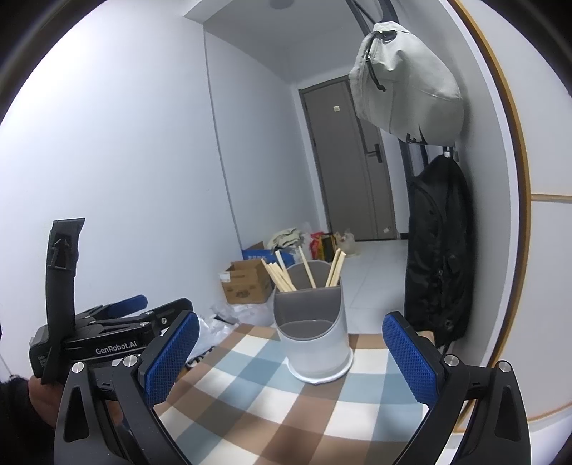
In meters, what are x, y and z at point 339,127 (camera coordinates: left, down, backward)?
(-0.547, -1.420, -2.256)

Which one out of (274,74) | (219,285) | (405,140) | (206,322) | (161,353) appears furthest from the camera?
(274,74)

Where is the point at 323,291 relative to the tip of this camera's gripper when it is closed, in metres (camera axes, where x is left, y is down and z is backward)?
(-0.045, 0.029, -0.205)

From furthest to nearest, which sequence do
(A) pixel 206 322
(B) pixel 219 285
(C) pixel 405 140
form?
1. (B) pixel 219 285
2. (A) pixel 206 322
3. (C) pixel 405 140

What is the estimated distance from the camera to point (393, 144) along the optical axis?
2016 millimetres

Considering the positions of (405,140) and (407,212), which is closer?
(405,140)

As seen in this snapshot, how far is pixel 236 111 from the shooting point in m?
1.517

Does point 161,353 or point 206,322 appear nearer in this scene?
point 161,353

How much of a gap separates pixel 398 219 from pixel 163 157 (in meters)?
2.314

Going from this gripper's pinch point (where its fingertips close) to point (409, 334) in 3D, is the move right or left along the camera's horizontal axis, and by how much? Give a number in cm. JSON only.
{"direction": "right", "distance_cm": 5.2}

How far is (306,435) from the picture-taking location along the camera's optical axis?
0.215 meters

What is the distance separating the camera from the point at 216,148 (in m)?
1.361

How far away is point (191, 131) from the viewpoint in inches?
45.91

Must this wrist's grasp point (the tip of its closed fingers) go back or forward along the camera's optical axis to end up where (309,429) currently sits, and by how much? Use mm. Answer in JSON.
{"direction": "forward", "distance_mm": 97}

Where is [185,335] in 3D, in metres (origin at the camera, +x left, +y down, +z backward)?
(0.052, 0.042, -0.092)

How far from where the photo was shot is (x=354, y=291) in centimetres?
144.5

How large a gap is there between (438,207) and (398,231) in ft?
7.202

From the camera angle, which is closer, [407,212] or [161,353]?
[161,353]

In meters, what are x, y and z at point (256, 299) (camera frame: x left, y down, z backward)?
(0.215, 0.298, -1.273)

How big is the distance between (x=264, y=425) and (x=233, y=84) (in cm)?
211.5

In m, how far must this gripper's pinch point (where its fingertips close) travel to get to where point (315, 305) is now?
0.221

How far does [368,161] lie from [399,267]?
127.7 cm

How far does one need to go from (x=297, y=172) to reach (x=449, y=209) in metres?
2.158

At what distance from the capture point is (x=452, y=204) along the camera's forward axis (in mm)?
336

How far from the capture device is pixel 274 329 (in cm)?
49.7

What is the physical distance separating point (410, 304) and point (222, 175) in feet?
4.573

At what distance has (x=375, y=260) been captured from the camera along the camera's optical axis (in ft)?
6.190
